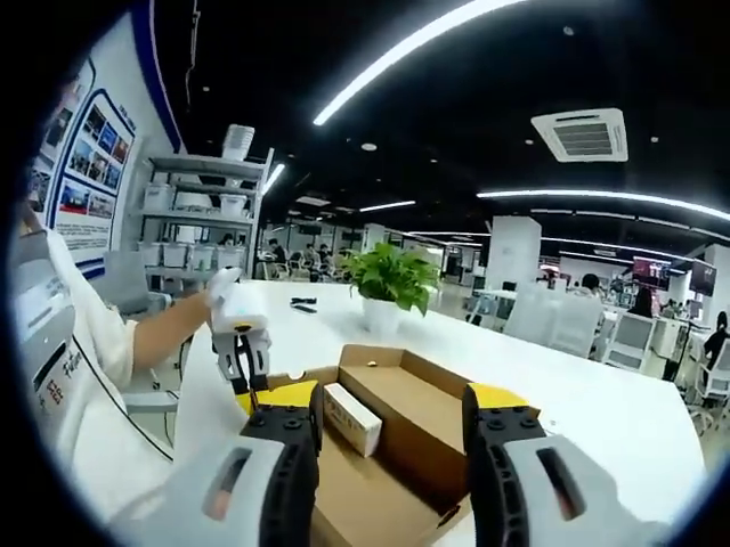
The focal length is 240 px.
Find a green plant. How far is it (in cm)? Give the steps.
Location: (389, 274)
Edge pixels: (343, 260), (427, 286)
Size in pixels = √((427 − 343)² + (286 − 260)²) = 88 px
Real size ≈ 32.4 cm
Distance = focal length × real size ÷ size in pixels = 240 × 32.4 ÷ 88 = 88.4 cm
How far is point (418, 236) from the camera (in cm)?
549.4
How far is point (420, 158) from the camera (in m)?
3.480
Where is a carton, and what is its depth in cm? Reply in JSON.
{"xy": [381, 484], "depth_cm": 22.0}
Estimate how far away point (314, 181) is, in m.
4.687
